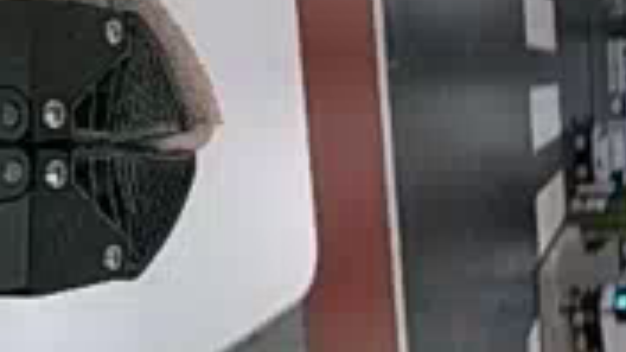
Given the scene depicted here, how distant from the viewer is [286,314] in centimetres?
231.4

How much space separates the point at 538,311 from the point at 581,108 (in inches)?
161.62

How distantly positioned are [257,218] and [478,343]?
13.122 ft

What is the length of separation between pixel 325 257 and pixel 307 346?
0.299 metres

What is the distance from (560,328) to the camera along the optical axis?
691.5 centimetres

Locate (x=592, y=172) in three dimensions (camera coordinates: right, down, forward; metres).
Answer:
(3.286, -0.034, 8.713)

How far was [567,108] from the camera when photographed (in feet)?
26.100

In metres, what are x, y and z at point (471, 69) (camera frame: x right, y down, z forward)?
(0.939, -0.630, 4.465)

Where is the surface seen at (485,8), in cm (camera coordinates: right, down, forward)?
(111.7, -108.2, 485.3)

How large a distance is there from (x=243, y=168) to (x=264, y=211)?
1.50 inches

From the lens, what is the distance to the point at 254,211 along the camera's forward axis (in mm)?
548

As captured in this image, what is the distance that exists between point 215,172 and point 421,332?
3.076 meters

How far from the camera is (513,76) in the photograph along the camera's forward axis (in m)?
5.563

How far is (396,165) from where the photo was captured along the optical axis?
3234mm

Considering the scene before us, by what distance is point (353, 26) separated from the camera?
9.421 feet

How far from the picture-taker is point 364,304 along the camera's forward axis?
2873 mm

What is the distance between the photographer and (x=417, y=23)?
3.566m

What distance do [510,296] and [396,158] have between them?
231.7cm
